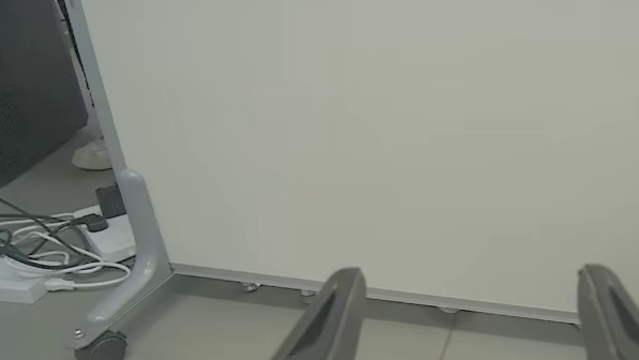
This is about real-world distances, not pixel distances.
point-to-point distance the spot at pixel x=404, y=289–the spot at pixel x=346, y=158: 0.23 meters
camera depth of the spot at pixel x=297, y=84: 0.72 meters
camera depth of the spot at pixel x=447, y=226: 0.74 meters
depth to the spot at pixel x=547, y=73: 0.60 meters
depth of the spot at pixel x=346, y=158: 0.75 meters
